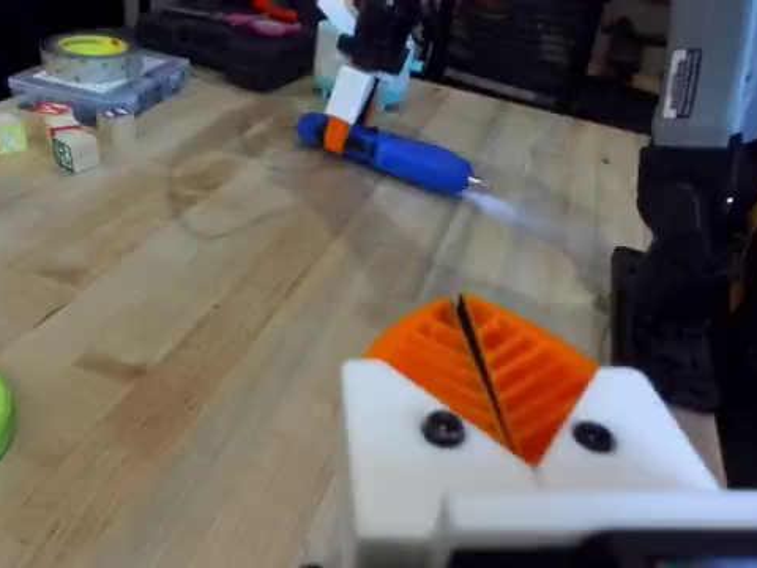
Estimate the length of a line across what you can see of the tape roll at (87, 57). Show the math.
True size ≈ 10.6 cm
Edge pixels: (43, 58), (139, 58)
Size in the image = 139 - 43 = 96 px
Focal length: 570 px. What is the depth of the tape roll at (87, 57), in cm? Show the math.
Depth = focal length * true size / size in the image = 570 * 10.6 / 96 = 62.9 cm
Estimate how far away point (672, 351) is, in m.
0.43
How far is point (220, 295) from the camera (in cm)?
44.2
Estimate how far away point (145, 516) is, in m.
0.29
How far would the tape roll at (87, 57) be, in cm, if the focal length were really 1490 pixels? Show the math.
Depth = focal length * true size / size in the image = 1490 * 10.6 / 96 = 164.5 cm
